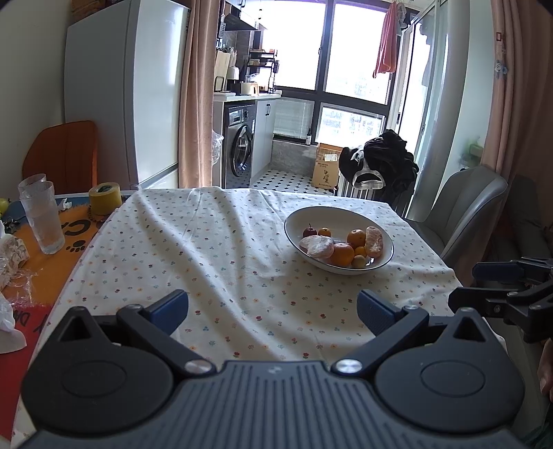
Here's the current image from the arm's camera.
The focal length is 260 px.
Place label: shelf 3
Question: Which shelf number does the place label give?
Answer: The label gives shelf 3.

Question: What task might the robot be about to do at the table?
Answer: Possibly picking items from a bowl.

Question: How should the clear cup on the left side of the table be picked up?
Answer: Gently, keeping it upright.

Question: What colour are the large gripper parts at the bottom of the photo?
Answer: They are black.

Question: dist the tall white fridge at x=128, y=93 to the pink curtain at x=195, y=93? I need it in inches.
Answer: 16.5 in

